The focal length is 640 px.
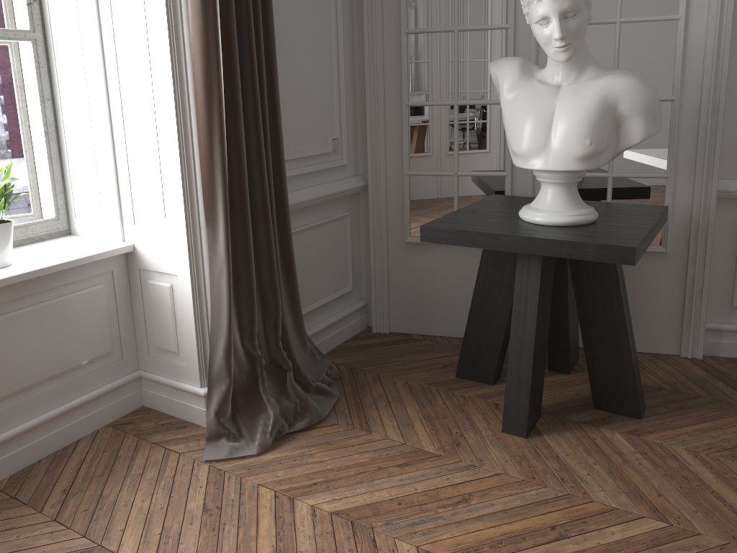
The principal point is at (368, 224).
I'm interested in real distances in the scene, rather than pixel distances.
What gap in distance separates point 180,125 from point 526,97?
1.25 m

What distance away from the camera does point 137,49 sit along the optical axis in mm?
2246

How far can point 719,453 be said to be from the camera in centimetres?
217

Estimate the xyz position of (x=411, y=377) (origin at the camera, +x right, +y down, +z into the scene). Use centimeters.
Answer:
(19, 67, 281)

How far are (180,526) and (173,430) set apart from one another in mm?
581

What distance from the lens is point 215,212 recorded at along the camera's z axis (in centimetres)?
225

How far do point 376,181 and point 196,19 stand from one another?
129cm

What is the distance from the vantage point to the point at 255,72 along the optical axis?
229 centimetres

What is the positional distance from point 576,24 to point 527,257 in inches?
32.2

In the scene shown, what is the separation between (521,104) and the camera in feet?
7.68

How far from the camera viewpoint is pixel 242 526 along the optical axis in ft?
6.17

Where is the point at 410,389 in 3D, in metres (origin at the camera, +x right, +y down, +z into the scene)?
(0.18, 0.70, 2.70)

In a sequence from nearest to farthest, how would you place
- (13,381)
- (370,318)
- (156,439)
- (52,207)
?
(13,381) → (156,439) → (52,207) → (370,318)

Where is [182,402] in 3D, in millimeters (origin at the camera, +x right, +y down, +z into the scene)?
(-727, 693, 2487)

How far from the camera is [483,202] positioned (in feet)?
9.13

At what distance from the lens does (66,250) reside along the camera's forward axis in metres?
2.39

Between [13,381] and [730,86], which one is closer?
[13,381]

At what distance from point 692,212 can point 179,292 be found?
7.18 feet

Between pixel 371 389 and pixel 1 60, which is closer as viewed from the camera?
pixel 371 389

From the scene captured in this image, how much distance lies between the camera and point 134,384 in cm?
258

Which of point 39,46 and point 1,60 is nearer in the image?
point 39,46

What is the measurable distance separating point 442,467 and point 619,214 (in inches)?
45.9

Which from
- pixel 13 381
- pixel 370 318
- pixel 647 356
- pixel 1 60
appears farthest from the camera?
pixel 1 60
